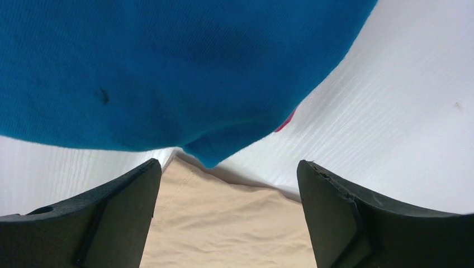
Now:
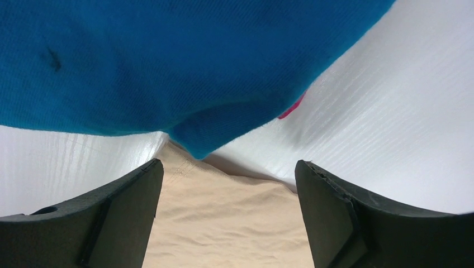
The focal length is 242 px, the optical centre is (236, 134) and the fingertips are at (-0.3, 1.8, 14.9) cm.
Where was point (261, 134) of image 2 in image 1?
[260, 146]
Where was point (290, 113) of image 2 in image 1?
[284, 127]
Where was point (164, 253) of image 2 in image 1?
[169, 262]
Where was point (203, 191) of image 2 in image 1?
[205, 200]
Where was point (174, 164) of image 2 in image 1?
[180, 175]
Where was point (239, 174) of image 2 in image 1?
[238, 183]
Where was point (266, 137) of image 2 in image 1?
[264, 148]
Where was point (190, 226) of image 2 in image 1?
[194, 233]
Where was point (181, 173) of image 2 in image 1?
[186, 183]
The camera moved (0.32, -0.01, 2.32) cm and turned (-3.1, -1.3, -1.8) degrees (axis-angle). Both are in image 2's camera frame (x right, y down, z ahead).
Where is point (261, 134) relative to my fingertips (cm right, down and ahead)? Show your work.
In image 1: (260, 146)
Lens distortion: small
With the camera's turn undone = (260, 146) rotated by (3.1, 1.3, 1.8) degrees = (265, 134)
Parallax in x = 265 - 261 = 4 px, too small to triangulate
Estimated depth ≈ 15.0 cm
Right of the camera = (x - centre x) * depth / focal length = (261 - 236) * 15.0 / 242 = 1.5 cm
Down from the camera = (y - centre y) * depth / focal length = (134 - 134) * 15.0 / 242 = 0.0 cm
From the fingertips = (right, down, depth) - fingertips = (1.5, 0.0, 15.0) - (-0.3, 1.8, 14.9) = (1.8, -1.8, 0.1) cm
Between the fingers? maybe
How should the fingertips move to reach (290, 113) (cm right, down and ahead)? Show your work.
In image 1: (284, 127)
Lens distortion: small
With the camera's turn undone = (284, 127) rotated by (3.1, 1.3, 1.8) degrees = (290, 115)
Parallax in y = 115 - 113 = 2 px, too small to triangulate
Estimated depth ≈ 13.9 cm
Right of the camera = (x - centre x) * depth / focal length = (290 - 236) * 13.9 / 242 = 3.1 cm
Down from the camera = (y - centre y) * depth / focal length = (113 - 134) * 13.9 / 242 = -1.2 cm
From the fingertips = (right, down, depth) - fingertips = (3.1, -1.2, 13.9) - (-0.3, 1.8, 14.9) = (3.4, -3.0, -1.0) cm
Between the fingers? no
